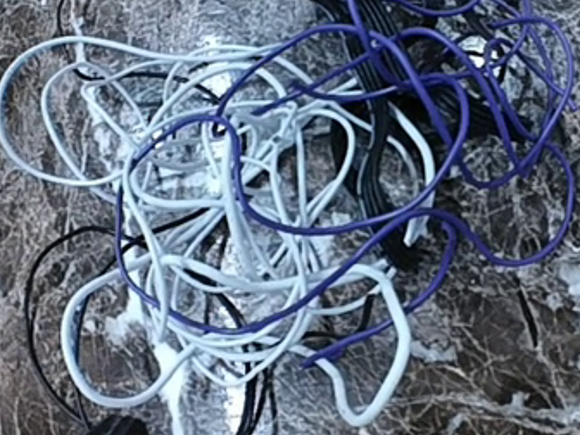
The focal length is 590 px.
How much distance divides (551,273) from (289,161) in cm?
9.1

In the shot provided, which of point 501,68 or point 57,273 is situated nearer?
point 501,68

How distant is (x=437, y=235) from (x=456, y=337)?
0.031 m

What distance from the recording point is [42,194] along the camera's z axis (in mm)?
228

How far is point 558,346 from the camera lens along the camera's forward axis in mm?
156

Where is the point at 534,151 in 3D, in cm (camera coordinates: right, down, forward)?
(6.6, -1.8, 15.1)

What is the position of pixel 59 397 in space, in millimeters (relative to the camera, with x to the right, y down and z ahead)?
(-87, 68, 204)

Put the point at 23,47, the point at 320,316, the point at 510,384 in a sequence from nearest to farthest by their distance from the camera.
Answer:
1. the point at 510,384
2. the point at 320,316
3. the point at 23,47

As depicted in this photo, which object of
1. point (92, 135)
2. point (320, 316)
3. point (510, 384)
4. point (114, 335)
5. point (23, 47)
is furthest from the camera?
point (23, 47)

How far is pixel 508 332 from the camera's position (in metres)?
0.162

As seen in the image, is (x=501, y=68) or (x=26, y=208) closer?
(x=501, y=68)

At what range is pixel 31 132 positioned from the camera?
0.238m

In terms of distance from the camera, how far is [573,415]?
15.0cm

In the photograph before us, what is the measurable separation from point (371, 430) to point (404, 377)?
19mm

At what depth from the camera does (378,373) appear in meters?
0.172

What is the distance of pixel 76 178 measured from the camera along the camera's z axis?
22.4 cm

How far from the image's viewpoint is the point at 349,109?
19.1 centimetres

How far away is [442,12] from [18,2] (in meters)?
0.216

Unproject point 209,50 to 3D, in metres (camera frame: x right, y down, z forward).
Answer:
(-0.031, -0.062, 0.215)

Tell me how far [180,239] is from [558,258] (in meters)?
0.119

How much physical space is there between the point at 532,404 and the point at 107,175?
0.167 metres

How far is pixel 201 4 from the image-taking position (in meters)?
0.224
